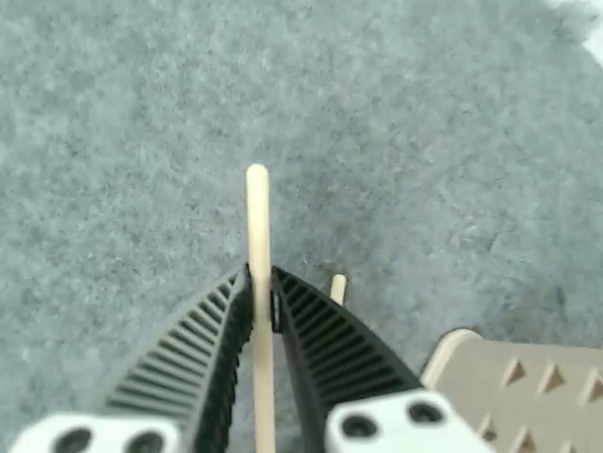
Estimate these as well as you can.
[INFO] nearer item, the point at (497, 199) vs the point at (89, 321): The point at (89, 321).
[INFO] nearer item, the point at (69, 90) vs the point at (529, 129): The point at (69, 90).
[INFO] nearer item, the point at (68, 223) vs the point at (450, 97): The point at (68, 223).
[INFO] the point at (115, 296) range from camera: 16.7 centimeters.
